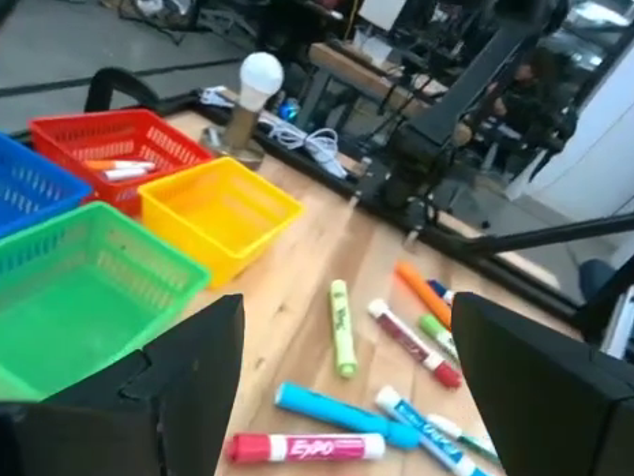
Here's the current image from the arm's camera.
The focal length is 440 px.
Input: Please estimate how far the point at (154, 22) lies from the point at (222, 111). Measure in inches. Use a full sentence.
Output: The distance separating the point at (154, 22) and the point at (222, 111) is roughly 160.8 inches.
Input: closer one? the point at (319, 390) / the point at (205, 182)
Use a full sentence.
Output: When the point at (319, 390) and the point at (205, 182) are compared by distance to the camera, the closer is the point at (319, 390).
Input: Need depth of the point at (222, 111) from the camera. Measure in inches. Use a full sentence.
Output: Looking through the camera, the point at (222, 111) is about 28.8 inches away.
Input: Where along the depth axis is the point at (82, 70), counting from the camera (inches)? Use a full sentence.
Output: The range from the camera to the point at (82, 70) is 109.6 inches.
Input: What's the camera depth reading for the point at (154, 22) (inches)? Use a full sentence.
Output: The point at (154, 22) appears at a camera distance of 162.2 inches.
Input: the point at (404, 17) further from lens than the point at (346, 182)
Write 1 for yes and 0 for no.
Output: 1
Input: What is the direct line distance between the point at (205, 182) and the point at (404, 17) (inches)? Reply in plain English.
Output: Straight-line distance, the point at (205, 182) to the point at (404, 17): 74.0 inches.
